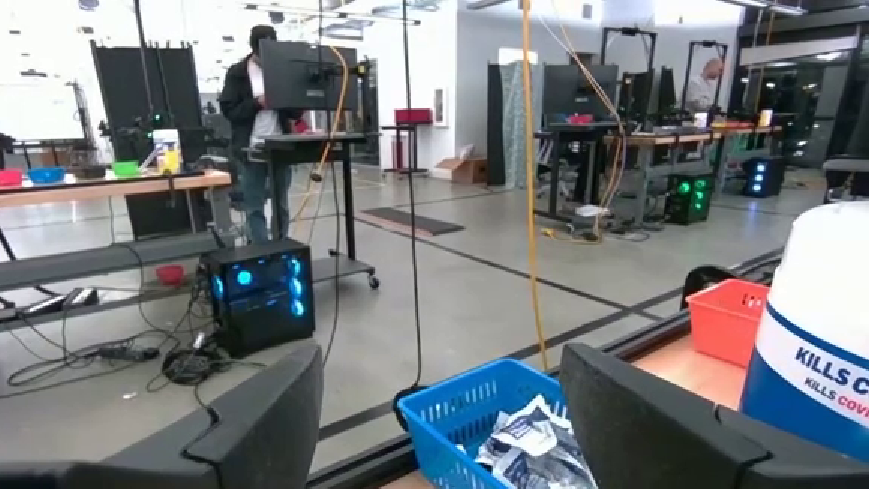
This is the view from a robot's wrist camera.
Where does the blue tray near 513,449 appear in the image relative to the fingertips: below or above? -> below
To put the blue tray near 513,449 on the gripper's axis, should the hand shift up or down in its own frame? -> down
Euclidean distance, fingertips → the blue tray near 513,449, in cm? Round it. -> 23 centimetres
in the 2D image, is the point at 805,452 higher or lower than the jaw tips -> lower
